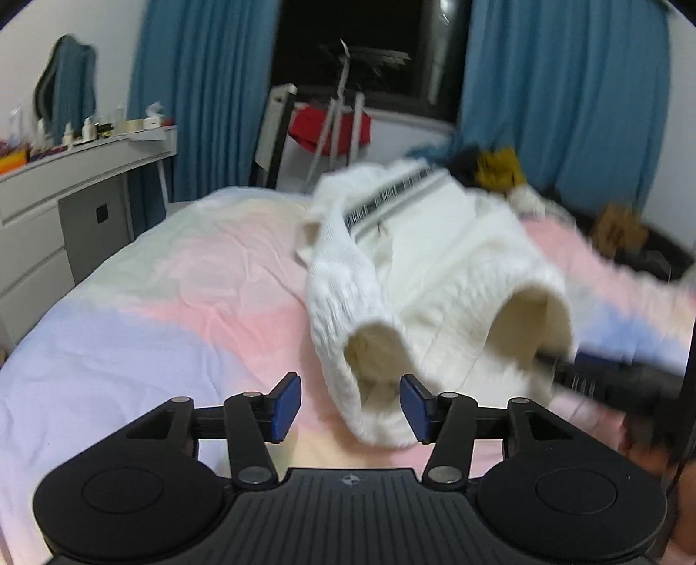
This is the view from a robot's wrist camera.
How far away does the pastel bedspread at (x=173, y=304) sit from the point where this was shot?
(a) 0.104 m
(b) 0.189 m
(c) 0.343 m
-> c
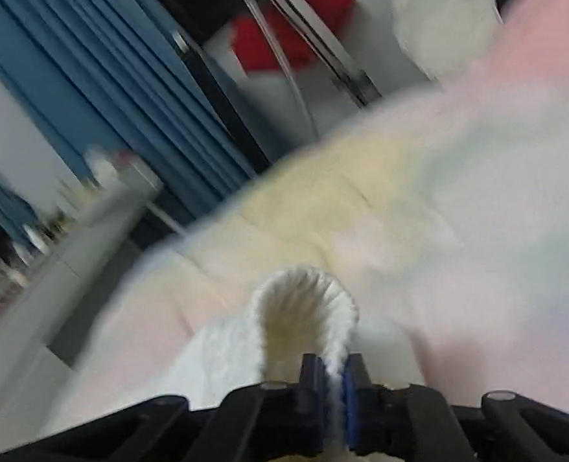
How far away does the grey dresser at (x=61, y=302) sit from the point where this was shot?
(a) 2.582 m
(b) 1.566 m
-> b
